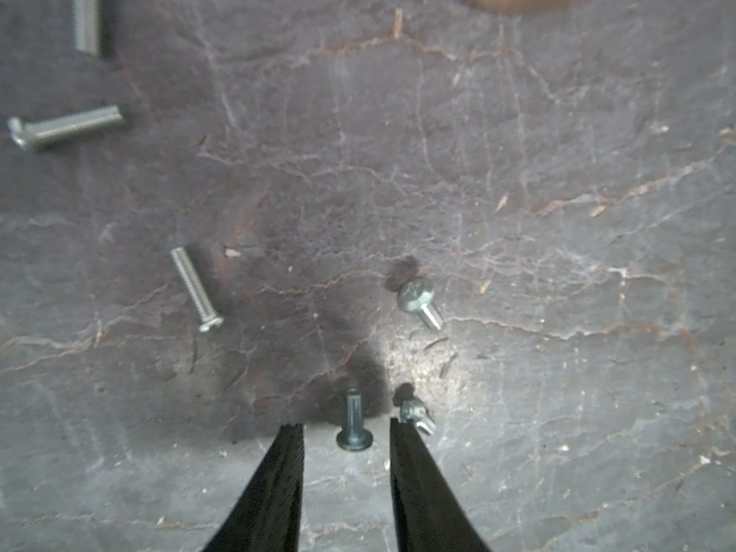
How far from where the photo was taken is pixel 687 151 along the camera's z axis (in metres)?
0.104

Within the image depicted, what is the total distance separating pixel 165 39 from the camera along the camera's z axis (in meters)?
0.067

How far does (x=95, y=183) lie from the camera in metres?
0.071

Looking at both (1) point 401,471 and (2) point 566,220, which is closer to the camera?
(1) point 401,471

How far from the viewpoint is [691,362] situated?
0.129 meters

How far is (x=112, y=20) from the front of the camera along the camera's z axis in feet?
0.209

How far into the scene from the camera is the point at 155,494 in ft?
0.313

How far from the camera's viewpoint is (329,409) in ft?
0.331

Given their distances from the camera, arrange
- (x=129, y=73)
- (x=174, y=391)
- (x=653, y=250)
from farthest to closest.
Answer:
(x=653, y=250)
(x=174, y=391)
(x=129, y=73)

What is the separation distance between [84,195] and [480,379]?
0.126 m

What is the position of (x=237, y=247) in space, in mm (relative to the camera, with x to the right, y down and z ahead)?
(-36, -7, 82)

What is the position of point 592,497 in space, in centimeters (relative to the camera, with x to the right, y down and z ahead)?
(9.1, 8.5, 13.8)

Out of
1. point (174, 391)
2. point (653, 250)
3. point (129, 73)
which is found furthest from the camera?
point (653, 250)

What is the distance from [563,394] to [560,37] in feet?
0.350

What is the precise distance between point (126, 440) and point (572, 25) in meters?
0.168

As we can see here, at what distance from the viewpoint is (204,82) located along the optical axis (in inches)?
2.78

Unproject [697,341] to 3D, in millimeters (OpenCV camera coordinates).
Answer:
(121, 22, 126)

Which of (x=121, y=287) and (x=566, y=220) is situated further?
(x=566, y=220)

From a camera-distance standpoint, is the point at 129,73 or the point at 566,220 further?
the point at 566,220

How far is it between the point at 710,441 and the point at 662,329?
6.3 centimetres

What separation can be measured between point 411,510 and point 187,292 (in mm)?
75

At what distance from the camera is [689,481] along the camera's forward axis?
148 millimetres

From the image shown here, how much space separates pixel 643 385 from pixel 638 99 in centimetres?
9.4
